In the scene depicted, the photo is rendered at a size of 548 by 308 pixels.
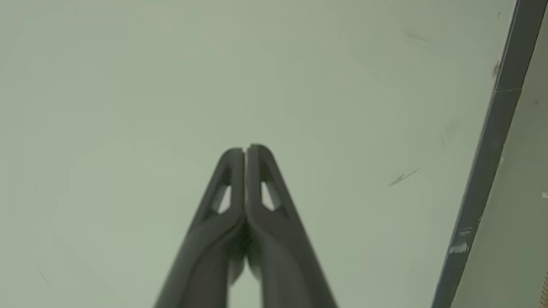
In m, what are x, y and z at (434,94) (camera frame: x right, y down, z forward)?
(0.230, -0.087, 0.631)

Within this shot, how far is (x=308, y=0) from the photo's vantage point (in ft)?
1.680

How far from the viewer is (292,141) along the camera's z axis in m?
0.634

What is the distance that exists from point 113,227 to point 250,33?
38.7 centimetres

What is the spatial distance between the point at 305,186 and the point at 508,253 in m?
0.363

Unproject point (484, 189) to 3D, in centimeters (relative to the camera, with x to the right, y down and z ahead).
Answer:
(35.9, 6.0, 76.0)

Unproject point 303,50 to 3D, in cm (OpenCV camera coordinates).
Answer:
(3.8, -13.5, 54.9)

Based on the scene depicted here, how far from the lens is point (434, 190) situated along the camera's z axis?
0.750m

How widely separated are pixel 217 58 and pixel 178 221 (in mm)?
287

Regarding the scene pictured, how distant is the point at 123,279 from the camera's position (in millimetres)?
737

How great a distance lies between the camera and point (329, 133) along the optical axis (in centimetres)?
63.7

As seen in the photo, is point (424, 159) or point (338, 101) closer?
point (338, 101)

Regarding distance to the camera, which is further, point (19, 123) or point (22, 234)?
point (22, 234)

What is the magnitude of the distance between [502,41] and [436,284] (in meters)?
0.533

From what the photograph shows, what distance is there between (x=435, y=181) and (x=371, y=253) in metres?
0.187

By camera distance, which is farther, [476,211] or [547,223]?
[476,211]

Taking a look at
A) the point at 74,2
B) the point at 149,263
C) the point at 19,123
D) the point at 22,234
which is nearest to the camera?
the point at 74,2

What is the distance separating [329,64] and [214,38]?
0.521 feet

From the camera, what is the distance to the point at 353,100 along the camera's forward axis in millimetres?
610

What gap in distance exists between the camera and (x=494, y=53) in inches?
23.94

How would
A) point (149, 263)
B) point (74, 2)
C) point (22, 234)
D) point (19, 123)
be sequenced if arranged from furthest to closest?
point (149, 263), point (22, 234), point (19, 123), point (74, 2)

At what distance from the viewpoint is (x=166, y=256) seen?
0.708 m

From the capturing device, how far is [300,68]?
564 mm
